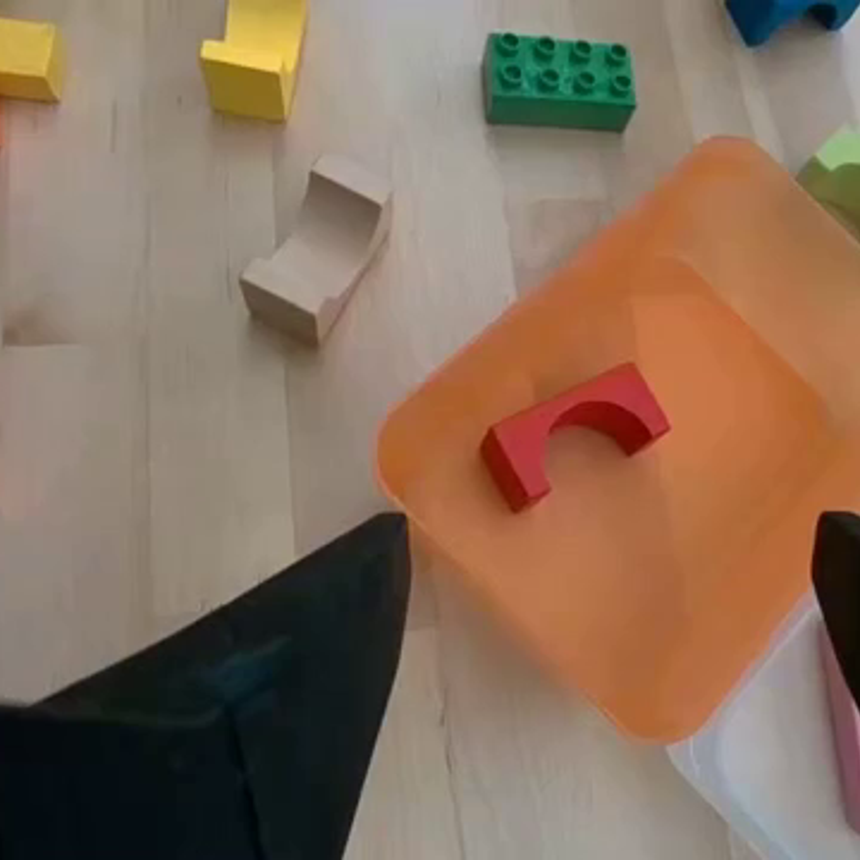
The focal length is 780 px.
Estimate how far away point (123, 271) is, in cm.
28.8
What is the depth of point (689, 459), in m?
0.32
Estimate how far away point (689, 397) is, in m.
0.33
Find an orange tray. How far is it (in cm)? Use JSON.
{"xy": [732, 455], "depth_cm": 32.1}
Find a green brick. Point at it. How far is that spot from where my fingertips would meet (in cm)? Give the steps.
Where the fingertips would meet: pixel (616, 560), depth ≈ 10.9 cm
Green brick: pixel (562, 80), depth ≈ 32.9 cm
Forward = object depth − fingertip depth = 32.9 − 10.9 = 22.0 cm
Right of the fingertips ≈ -0.1 cm
Down from the fingertips ≈ -16.7 cm
Distance = √(forward² + right² + down²) = √(22.0² + (-0.1)² + (-16.7)²) = 27.6 cm
